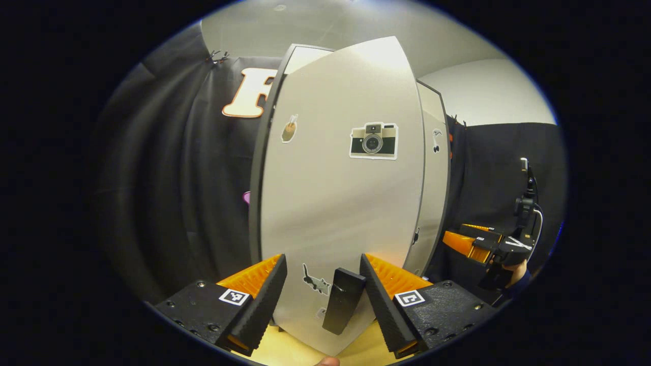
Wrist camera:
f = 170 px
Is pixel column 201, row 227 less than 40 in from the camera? yes
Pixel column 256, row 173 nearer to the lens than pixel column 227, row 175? yes
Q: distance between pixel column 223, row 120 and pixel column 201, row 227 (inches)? 19.7 in
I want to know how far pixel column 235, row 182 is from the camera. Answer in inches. 21.5 in
